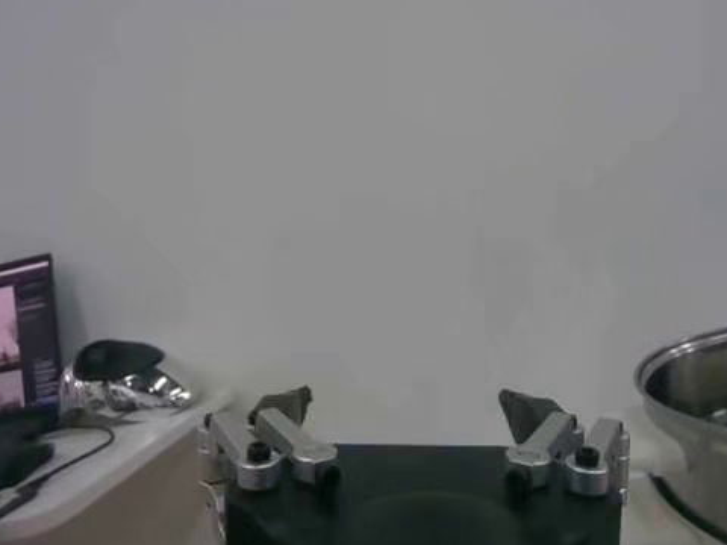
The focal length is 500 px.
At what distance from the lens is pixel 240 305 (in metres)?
0.752

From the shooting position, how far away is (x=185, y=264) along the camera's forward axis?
0.766m

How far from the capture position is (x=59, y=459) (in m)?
0.561

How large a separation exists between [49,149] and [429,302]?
63.5cm

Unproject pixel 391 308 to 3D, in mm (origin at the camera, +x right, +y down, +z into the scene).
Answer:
(41, 51, 707)

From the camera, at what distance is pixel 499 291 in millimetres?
674

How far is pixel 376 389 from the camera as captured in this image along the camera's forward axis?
2.358 ft

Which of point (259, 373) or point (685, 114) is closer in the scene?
point (685, 114)

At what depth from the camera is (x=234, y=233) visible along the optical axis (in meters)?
0.747

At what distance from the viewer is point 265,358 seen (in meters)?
0.750

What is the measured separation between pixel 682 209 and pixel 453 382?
37.7 centimetres

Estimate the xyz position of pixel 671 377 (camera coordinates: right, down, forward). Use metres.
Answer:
(0.273, 0.093, 0.423)

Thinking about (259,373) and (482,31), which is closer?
(482,31)

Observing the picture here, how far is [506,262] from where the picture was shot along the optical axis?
0.669 meters

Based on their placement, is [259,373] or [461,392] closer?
[461,392]

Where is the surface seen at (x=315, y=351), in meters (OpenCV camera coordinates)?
(-0.069, 0.116, 0.734)

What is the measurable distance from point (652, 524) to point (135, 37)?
86.2 cm

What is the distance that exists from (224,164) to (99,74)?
0.796ft

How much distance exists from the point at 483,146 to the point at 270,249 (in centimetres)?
33.5

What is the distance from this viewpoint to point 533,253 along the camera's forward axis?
0.661 metres

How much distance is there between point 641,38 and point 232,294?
65.7 centimetres
